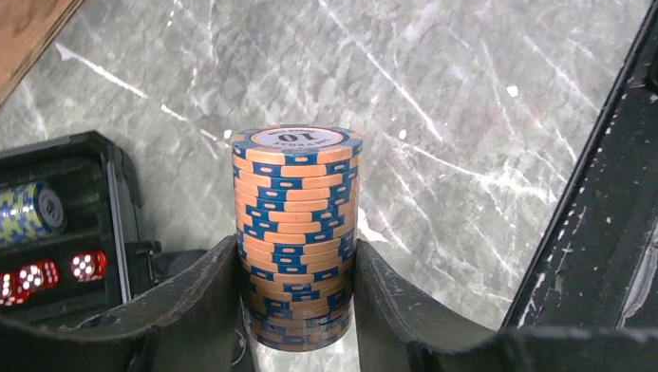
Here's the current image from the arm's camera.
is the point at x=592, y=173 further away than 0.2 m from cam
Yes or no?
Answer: Yes
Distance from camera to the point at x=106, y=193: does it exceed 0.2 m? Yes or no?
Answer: Yes
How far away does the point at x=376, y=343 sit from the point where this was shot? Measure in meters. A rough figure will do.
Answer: 0.10 m
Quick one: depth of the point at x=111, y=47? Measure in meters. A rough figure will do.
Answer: 0.35 m
